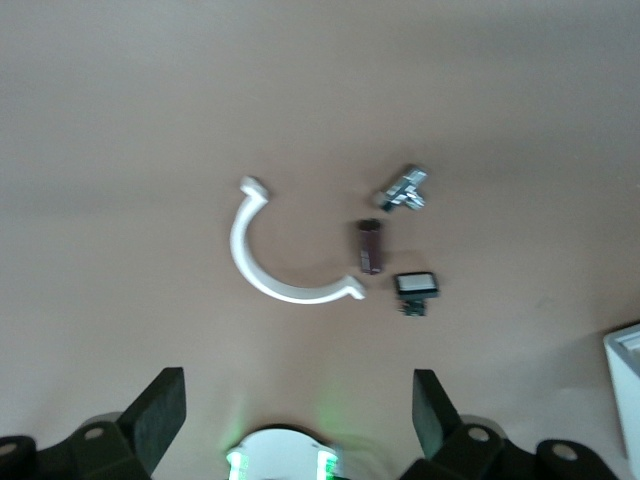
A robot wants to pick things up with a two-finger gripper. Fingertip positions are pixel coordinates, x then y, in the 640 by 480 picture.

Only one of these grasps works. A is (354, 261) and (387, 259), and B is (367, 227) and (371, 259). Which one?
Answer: A

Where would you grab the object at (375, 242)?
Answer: [[351, 245], [388, 242]]

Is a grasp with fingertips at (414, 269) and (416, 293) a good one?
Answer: Yes

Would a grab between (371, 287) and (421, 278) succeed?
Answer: No

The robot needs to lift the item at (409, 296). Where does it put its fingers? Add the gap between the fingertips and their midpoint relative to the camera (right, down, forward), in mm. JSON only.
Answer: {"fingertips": [[388, 287], [441, 277]], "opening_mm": 67, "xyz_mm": [115, 48, 488]}

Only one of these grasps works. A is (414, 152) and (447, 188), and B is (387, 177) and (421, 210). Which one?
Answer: B

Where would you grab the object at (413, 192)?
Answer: [[389, 174], [422, 210]]

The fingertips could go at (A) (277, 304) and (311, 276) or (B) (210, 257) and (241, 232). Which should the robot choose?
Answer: A

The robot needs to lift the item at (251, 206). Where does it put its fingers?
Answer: [[239, 280], [269, 256]]

